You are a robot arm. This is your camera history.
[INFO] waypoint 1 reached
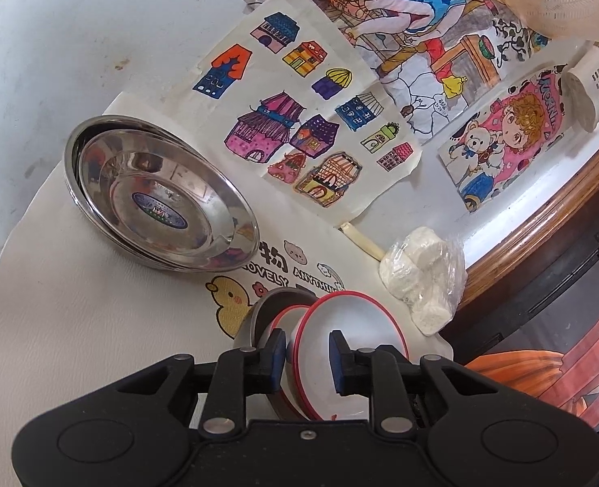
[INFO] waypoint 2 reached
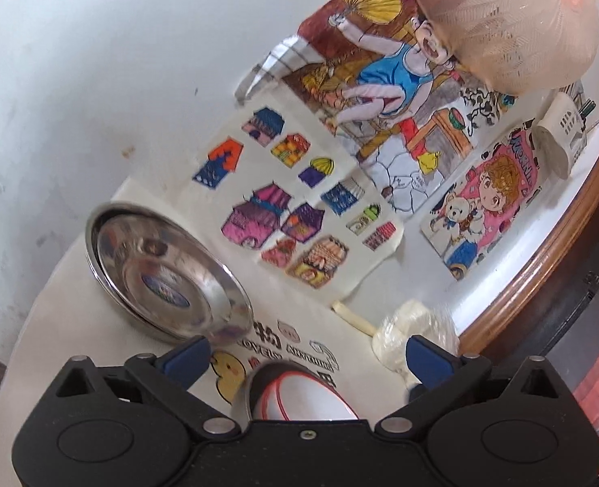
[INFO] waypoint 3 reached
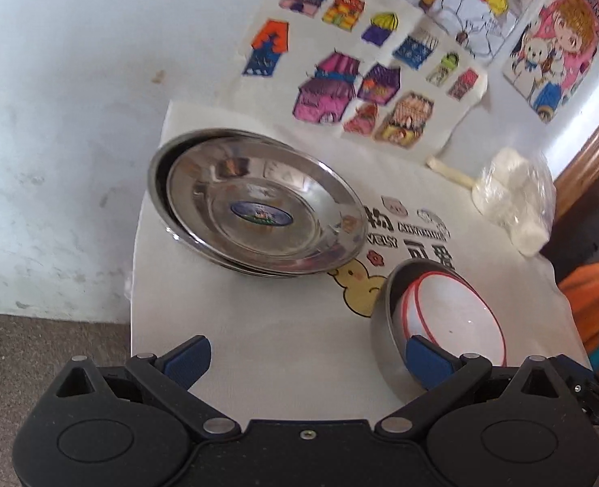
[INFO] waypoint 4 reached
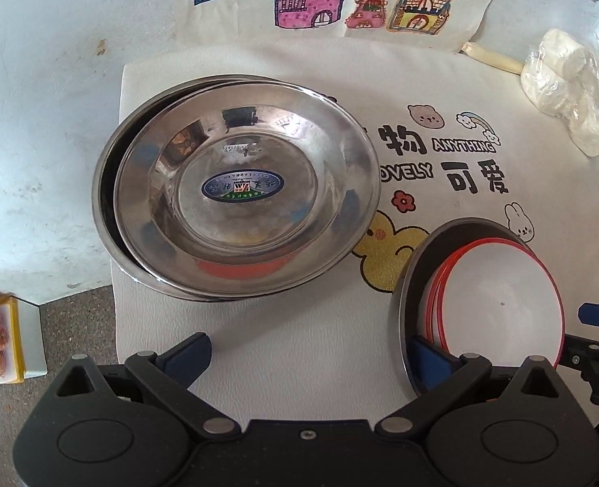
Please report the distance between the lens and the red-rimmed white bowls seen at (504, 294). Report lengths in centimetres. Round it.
13
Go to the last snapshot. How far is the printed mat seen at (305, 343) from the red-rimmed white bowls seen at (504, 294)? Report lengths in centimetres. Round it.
12
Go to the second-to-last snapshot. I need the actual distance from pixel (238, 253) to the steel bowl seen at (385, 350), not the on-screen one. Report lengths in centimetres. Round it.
11
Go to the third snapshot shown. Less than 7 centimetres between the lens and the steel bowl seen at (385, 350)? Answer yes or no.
No.
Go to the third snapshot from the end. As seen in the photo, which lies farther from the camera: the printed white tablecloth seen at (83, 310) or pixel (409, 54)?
pixel (409, 54)
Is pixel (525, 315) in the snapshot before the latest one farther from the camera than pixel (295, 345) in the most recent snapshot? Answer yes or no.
Yes.
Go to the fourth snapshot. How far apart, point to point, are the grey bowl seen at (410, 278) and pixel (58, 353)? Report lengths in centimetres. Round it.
99
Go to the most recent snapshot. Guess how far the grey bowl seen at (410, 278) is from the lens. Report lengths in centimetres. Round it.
14
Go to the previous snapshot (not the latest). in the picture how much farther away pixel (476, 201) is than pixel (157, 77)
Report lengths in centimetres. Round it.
21
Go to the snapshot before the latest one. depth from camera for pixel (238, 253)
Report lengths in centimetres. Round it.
18
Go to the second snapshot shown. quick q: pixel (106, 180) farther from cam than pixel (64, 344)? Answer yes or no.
Yes.
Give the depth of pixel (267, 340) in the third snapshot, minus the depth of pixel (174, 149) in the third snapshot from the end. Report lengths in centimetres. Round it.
-20
